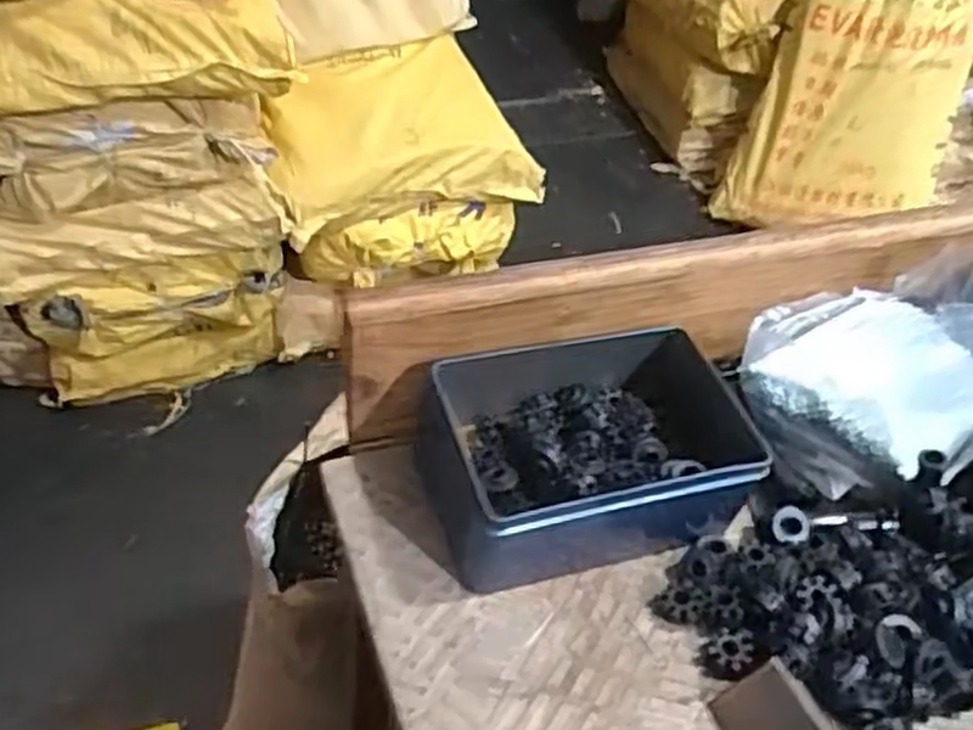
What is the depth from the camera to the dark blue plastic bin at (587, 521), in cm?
44.5
